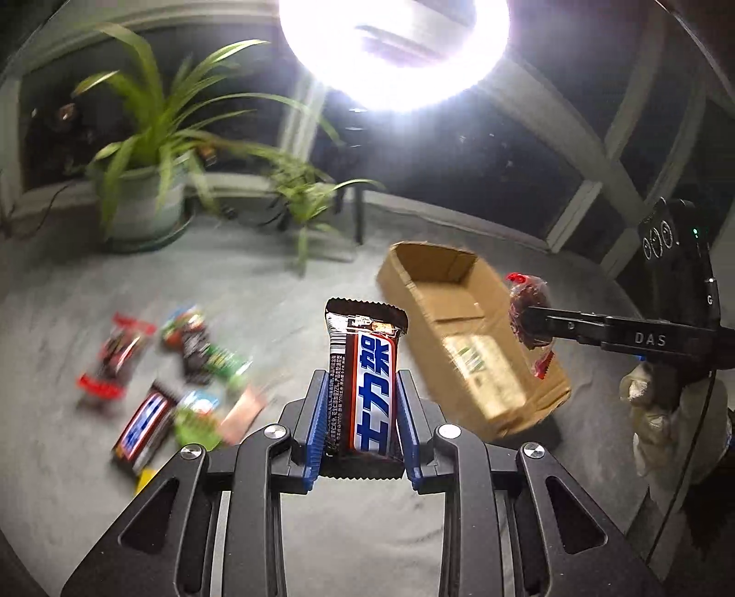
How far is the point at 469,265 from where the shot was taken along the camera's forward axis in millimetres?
427

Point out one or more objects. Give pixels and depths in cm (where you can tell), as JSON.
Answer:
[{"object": "bright ring lamp", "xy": [395, 46]}, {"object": "wrapped flat packet", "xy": [483, 363], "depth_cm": 28.2}, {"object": "box", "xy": [414, 294], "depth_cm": 29.1}, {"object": "smaller plant", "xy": [313, 198], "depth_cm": 33.3}, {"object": "large potted plant", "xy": [143, 202], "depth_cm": 24.2}]

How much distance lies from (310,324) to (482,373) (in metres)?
0.190

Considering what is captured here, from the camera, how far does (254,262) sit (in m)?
0.339

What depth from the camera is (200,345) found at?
22.1 centimetres

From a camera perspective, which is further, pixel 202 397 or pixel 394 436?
pixel 202 397

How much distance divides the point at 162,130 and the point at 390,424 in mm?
374

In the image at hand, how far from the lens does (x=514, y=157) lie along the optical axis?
567 millimetres

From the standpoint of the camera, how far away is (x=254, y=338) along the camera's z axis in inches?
10.41

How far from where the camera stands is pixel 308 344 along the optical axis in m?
0.282

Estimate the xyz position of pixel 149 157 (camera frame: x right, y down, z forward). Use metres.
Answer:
(-0.255, -0.176, 0.231)

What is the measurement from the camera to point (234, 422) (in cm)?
19.3

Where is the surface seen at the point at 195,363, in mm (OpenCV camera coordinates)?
(-145, 51, 212)

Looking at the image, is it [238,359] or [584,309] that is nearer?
[238,359]

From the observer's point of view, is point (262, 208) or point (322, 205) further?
point (262, 208)

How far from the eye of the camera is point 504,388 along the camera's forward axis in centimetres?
26.4

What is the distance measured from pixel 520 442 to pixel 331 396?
0.282 metres

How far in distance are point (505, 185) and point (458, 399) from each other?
0.634 metres
